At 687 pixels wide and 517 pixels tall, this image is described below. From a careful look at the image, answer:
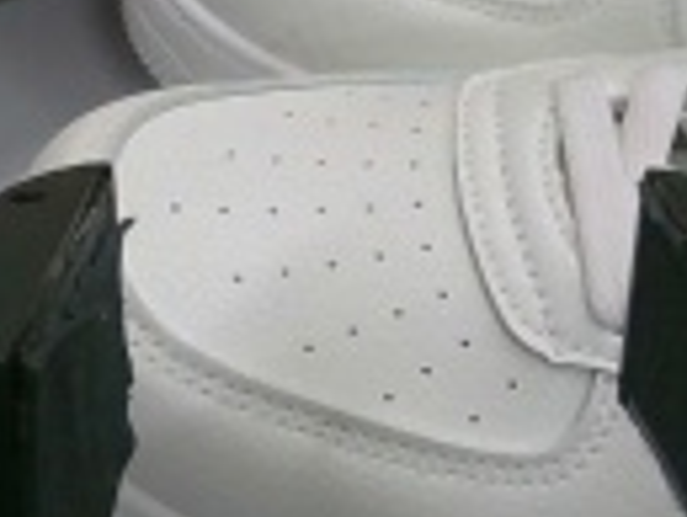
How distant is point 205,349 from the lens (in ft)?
0.526

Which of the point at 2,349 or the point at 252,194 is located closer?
the point at 2,349

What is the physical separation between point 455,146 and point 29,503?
11.5cm

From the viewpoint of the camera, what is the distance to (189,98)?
189 millimetres

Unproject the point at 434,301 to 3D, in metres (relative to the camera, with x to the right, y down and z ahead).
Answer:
(0.013, 0.006, 0.167)

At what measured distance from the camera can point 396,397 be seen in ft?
0.529

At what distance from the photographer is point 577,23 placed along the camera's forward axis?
231 millimetres

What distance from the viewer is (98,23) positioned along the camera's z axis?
0.274 m

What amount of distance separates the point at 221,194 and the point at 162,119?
0.018 metres

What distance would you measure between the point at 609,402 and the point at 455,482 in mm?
25

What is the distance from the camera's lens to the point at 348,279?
0.551 ft

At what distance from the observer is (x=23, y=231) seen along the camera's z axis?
96mm

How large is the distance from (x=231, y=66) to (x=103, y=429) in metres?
0.151

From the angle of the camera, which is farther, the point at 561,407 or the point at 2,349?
the point at 561,407

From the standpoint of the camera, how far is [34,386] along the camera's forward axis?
0.256ft

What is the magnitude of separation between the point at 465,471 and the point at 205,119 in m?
0.069

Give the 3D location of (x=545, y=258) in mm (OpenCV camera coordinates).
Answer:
(29, 0, 170)

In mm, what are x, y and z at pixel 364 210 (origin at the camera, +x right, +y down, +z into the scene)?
(3, -7, 174)

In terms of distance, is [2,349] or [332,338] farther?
[332,338]

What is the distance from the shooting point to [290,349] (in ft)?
0.532

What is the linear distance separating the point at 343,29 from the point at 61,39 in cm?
7.6
